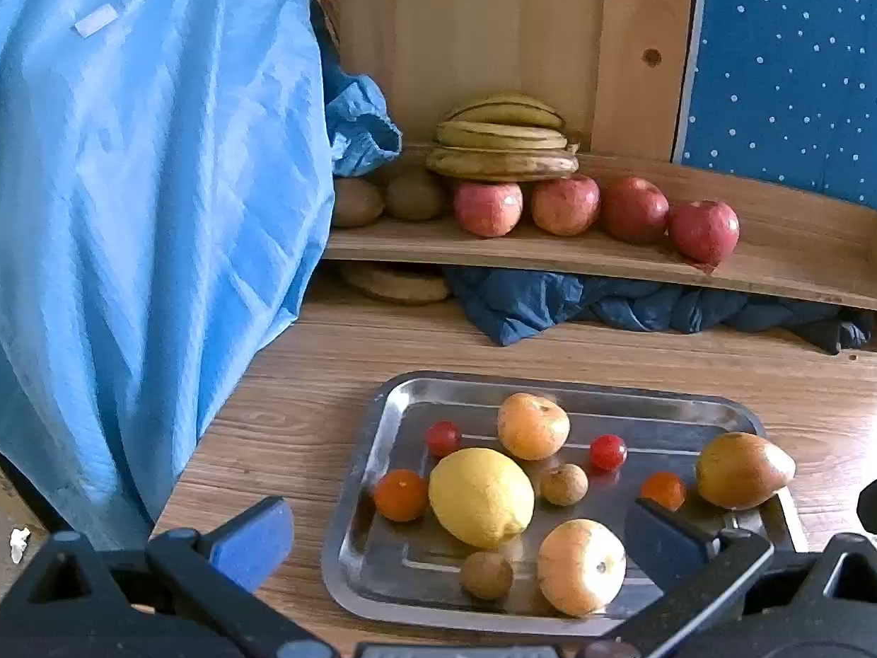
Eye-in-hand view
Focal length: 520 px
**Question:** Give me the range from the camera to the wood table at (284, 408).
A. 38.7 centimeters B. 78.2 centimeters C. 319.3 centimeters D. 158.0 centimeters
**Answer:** A

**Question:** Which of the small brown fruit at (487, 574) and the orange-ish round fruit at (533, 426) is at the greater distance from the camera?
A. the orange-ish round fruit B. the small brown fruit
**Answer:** A

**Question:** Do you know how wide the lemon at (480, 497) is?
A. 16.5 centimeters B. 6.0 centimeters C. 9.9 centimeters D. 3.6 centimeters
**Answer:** B

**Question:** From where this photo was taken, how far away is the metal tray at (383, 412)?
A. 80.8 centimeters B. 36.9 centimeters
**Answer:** B

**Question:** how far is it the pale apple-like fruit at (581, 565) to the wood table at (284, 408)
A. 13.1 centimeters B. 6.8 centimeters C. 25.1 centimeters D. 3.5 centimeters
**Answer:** C

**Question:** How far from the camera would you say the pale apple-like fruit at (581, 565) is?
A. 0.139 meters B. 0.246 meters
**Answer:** B

